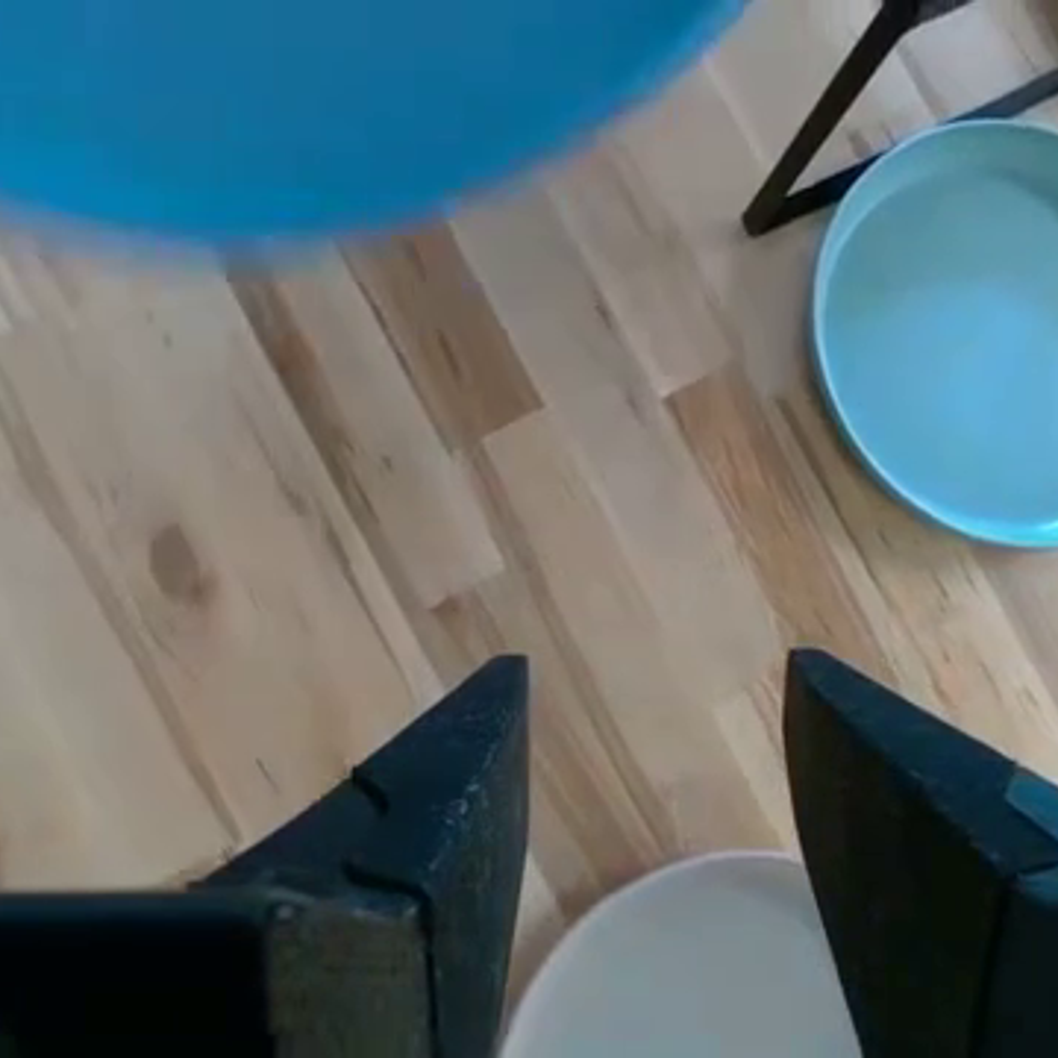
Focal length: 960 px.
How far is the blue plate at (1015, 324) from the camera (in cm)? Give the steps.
Real span ≈ 18.5 cm
Edges: (1013, 124), (1013, 545)
Span in the image = 545 - 124 = 421 px
Distance from the camera = focal length * real span / span in the image = 960 * 18.5 / 421 = 42.2 cm
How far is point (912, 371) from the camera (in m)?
0.411
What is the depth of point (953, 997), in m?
0.068
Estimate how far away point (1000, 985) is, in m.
0.063
